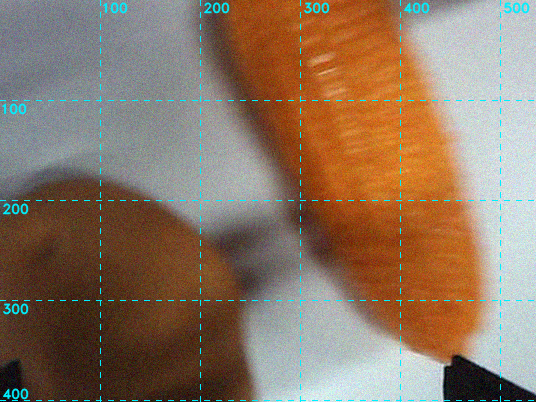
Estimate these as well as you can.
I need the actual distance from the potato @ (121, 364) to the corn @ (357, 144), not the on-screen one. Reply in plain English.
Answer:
roughly 8.7 cm
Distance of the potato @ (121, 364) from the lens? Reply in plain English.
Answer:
Looks like 14.9 cm.
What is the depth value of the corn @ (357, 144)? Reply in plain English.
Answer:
17.9 cm or so.
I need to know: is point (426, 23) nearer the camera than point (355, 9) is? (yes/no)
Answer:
No
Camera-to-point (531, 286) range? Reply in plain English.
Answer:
Roughly 23.6 cm from the viewpoint.
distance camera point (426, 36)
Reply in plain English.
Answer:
22.9 cm, roughly.
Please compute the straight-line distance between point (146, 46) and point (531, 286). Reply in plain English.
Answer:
Straight line: 16.3 cm.
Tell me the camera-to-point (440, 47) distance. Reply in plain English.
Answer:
Roughly 23.0 cm from the viewpoint.
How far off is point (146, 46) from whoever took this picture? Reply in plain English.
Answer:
21.3 cm or so.
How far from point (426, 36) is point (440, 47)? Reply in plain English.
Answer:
Roughly 0.6 cm in a straight line.
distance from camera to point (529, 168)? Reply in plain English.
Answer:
The depth is 23.7 cm.
